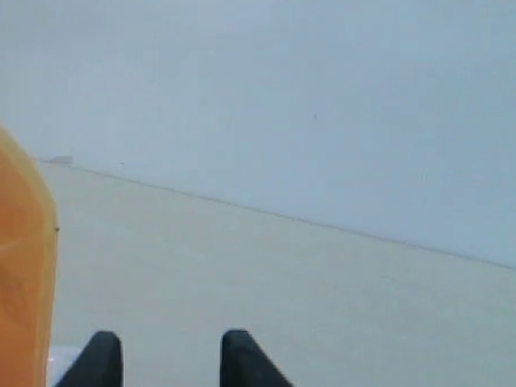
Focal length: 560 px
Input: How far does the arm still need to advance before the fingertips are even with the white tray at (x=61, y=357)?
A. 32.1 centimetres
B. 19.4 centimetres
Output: B
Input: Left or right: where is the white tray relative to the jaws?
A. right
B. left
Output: B
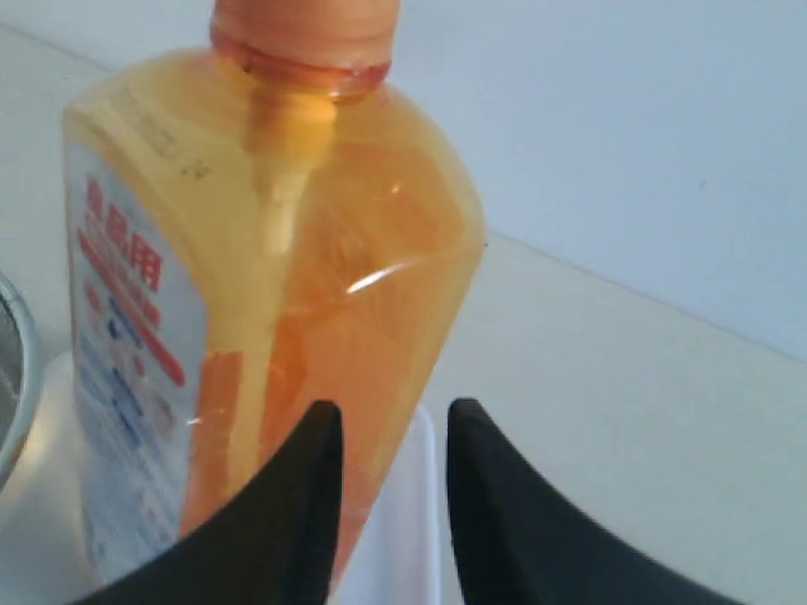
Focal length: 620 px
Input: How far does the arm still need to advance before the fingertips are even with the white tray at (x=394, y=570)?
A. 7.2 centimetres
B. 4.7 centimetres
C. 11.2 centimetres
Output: C
